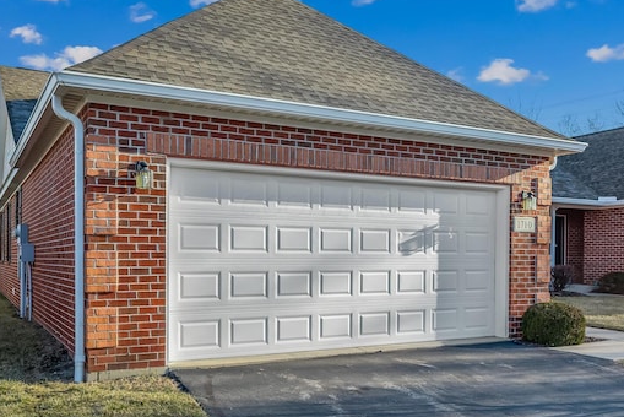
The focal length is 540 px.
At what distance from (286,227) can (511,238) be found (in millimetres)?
3544

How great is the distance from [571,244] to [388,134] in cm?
1297

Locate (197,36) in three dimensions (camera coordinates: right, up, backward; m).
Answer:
(-1.54, 2.33, -7.36)

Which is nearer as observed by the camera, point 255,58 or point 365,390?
point 365,390

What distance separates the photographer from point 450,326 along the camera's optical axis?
7.92 metres

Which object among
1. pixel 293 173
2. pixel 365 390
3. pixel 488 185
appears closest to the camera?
pixel 365 390

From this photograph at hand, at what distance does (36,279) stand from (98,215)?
538 cm

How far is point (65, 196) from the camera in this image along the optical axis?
23.1 ft

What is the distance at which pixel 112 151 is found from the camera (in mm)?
5674

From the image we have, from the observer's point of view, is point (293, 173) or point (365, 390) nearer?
point (365, 390)

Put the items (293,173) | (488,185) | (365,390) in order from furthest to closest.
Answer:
(488,185)
(293,173)
(365,390)

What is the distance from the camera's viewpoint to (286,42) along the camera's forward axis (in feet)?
27.2

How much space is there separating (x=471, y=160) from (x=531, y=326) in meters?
2.60

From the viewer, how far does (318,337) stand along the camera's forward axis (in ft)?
22.7

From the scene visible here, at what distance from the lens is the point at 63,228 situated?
23.7 feet

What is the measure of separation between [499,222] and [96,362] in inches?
229

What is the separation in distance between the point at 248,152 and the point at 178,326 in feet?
6.96

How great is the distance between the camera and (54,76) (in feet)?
17.6

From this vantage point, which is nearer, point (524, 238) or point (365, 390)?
point (365, 390)

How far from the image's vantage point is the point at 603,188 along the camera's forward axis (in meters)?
17.0

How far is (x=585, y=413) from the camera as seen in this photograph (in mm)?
4972

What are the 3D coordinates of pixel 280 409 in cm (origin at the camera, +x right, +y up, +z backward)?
(-28, -177, -483)

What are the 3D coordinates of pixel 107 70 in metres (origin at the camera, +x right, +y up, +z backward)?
(-2.12, 1.43, -5.65)
